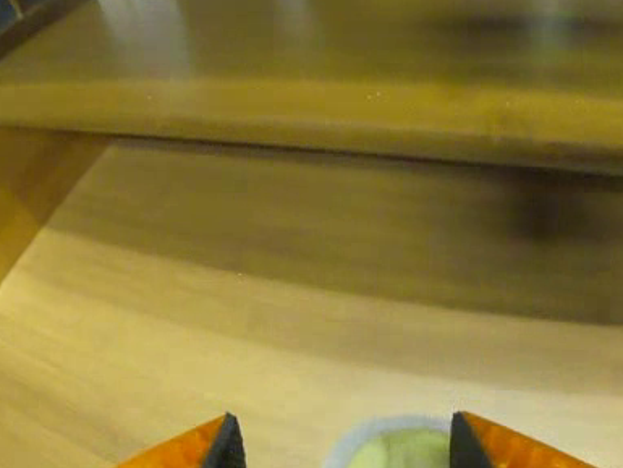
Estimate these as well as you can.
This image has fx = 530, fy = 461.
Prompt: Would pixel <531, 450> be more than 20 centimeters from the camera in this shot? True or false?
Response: False.

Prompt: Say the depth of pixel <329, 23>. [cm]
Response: 23.2 centimeters.

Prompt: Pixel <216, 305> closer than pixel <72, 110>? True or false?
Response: False.

